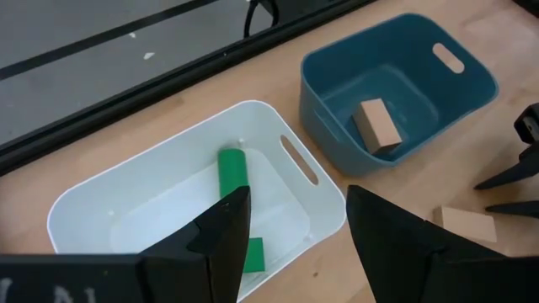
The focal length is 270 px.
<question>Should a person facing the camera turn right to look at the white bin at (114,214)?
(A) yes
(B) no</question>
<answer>A</answer>
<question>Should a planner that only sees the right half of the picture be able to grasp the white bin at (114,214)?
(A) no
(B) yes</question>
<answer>A</answer>
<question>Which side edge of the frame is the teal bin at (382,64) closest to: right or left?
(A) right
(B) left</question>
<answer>A</answer>
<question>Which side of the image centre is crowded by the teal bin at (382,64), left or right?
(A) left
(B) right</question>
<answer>B</answer>
